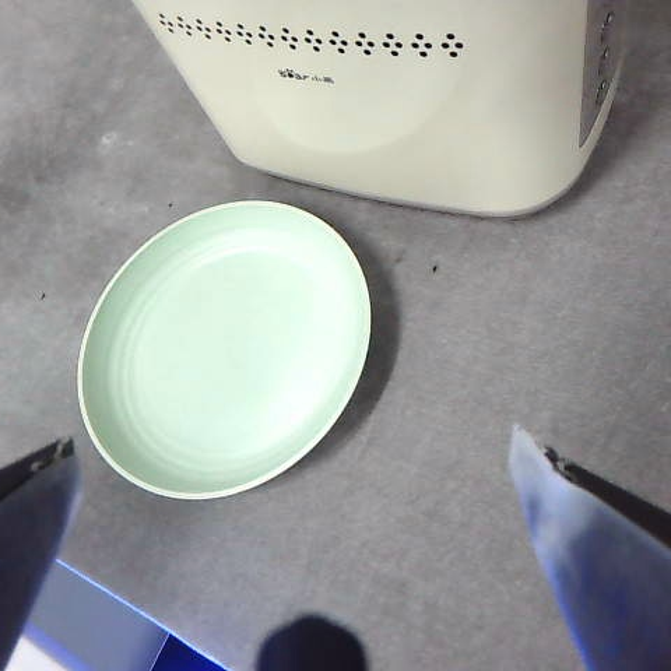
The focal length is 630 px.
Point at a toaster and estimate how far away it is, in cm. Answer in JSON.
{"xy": [403, 98], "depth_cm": 30.5}
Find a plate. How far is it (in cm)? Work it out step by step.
Position in the image: (224, 348)
Endpoints: (109, 464), (339, 235)
Size in the image = √((339 - 109)² + (464 - 235)²) = 325 px
Physical size ≈ 20.0 cm
Distance from the camera = focal length × physical size / size in the image = 630 × 20.0 / 325 = 38.8 cm
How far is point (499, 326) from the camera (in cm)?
36.4
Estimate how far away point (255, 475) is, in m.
0.356
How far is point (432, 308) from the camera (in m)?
0.383
